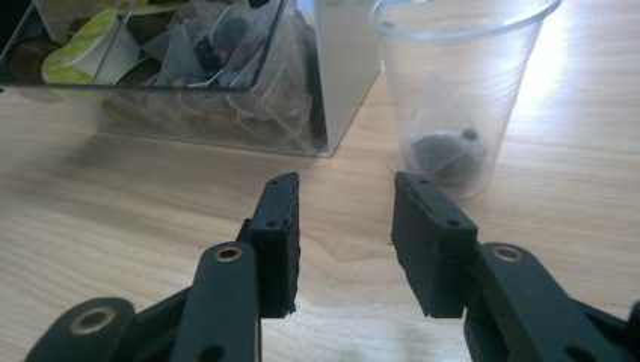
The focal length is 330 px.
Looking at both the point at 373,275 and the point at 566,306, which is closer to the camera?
the point at 566,306

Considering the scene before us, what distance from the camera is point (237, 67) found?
7.80 inches

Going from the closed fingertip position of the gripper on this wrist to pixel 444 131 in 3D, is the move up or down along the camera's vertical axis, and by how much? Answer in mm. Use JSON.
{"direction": "up", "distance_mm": 29}

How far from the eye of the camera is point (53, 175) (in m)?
0.286

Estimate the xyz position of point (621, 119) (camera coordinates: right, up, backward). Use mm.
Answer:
(178, 36, -193)

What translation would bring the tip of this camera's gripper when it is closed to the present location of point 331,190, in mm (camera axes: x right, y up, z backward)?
(-2, 0, -89)

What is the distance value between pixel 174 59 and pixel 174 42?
0.034 ft

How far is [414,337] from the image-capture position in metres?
0.132

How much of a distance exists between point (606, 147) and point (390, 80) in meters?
0.132

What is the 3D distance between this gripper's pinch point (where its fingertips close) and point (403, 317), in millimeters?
64

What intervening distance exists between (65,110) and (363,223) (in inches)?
15.92

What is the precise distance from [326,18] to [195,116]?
0.337 ft

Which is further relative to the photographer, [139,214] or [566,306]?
[139,214]

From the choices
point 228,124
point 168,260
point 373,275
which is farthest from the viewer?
point 228,124

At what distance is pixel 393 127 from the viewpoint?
0.765 ft

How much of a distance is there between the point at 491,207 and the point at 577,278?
4.7 centimetres

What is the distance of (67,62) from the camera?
22.0 centimetres

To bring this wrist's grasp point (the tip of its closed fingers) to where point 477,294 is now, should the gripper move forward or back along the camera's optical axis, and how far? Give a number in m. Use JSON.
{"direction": "back", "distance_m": 0.045}

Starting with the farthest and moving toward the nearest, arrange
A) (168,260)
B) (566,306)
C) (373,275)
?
(168,260)
(373,275)
(566,306)

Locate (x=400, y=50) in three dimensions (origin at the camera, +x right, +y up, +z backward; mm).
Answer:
(32, 51, -128)

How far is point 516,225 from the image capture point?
15.8cm

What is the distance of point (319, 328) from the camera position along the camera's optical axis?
0.143 meters

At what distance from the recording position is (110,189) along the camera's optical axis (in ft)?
0.826

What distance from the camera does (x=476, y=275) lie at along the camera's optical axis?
6.8cm

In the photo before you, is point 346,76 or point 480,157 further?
point 346,76

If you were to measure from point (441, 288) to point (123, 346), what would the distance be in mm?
62

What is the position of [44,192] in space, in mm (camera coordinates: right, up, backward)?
(-227, -10, -269)
